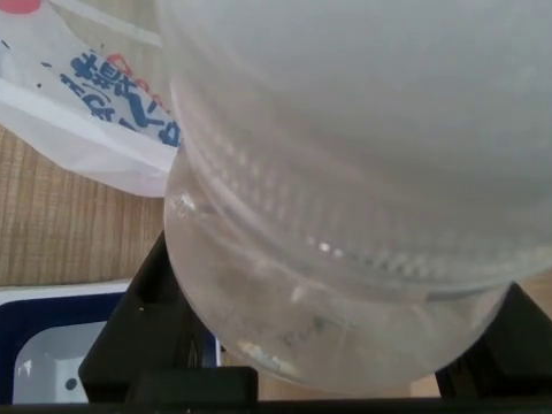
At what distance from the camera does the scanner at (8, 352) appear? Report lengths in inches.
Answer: Roughly 4.7 inches.
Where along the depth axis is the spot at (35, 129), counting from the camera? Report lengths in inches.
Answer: Roughly 5.1 inches.
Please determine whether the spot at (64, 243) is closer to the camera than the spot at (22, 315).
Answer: Nope.
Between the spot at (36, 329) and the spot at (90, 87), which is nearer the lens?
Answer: The spot at (36, 329).
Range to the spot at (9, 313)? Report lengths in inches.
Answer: Roughly 4.8 inches.
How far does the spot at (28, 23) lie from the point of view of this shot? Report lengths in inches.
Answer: Roughly 7.9 inches.
